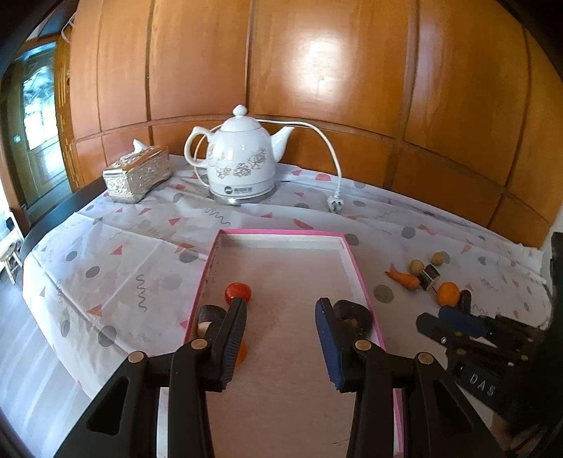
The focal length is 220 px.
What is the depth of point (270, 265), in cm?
29.2
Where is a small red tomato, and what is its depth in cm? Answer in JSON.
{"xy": [235, 290], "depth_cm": 22.7}
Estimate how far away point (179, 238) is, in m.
0.331
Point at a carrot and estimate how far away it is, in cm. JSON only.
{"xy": [407, 280], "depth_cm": 27.1}
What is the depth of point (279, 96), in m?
0.430
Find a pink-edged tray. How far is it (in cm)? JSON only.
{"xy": [280, 406], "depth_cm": 15.3}
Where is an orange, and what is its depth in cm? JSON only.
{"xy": [448, 291], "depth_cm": 23.7}
